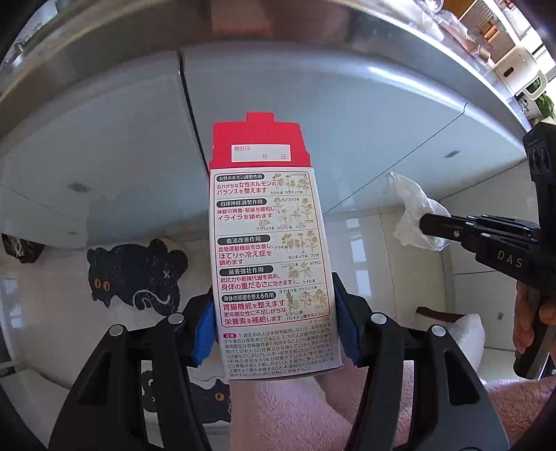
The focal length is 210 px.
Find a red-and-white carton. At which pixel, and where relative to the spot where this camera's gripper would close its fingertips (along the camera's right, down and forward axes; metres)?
[271,250], offset (-0.003, -0.023, -0.036)

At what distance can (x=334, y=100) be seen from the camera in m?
0.20

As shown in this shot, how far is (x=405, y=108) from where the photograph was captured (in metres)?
0.21

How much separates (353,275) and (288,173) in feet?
2.86

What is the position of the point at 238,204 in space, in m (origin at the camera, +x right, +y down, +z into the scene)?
(-0.018, -0.009, 0.098)

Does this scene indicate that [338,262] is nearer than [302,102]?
No

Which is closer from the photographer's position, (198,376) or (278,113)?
(278,113)

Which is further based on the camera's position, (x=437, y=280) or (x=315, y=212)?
(x=437, y=280)

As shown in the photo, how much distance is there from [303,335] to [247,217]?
59mm

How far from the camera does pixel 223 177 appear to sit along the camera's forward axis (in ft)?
0.33

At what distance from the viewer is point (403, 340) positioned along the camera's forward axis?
5.6 cm

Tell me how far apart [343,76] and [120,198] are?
41.6 cm

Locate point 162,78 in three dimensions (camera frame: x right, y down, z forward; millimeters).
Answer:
(-93, -117, 124)

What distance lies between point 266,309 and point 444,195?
123.0 centimetres

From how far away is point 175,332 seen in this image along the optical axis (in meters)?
0.06

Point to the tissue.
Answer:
(413, 215)

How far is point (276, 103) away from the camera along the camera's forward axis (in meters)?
0.19

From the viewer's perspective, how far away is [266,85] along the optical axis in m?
0.17

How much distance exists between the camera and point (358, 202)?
2.348 ft
